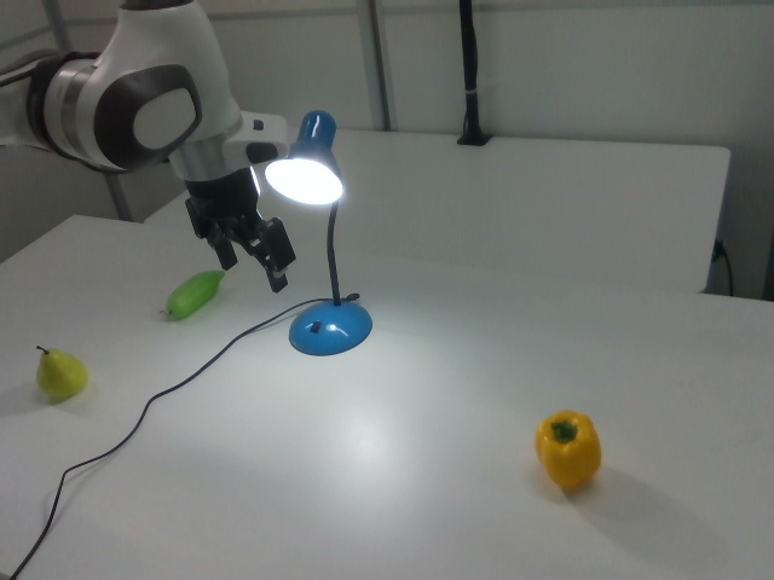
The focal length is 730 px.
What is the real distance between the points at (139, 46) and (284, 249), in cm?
27.2
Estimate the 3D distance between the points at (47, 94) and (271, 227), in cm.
25.8
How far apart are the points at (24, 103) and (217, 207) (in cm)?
21.0
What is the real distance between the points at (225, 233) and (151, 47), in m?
0.256
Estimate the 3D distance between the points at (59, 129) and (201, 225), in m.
0.252
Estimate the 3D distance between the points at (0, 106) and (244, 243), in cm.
28.1
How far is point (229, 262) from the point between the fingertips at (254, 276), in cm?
4.4
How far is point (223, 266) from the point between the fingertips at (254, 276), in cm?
4.6
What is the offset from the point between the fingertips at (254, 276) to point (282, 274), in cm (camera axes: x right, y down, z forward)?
4.1, -0.1, -4.5
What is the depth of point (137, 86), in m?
0.650
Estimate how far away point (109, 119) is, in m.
0.641
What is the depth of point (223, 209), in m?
0.807
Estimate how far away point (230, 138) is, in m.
0.757
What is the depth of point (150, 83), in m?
0.657
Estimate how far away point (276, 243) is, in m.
0.827
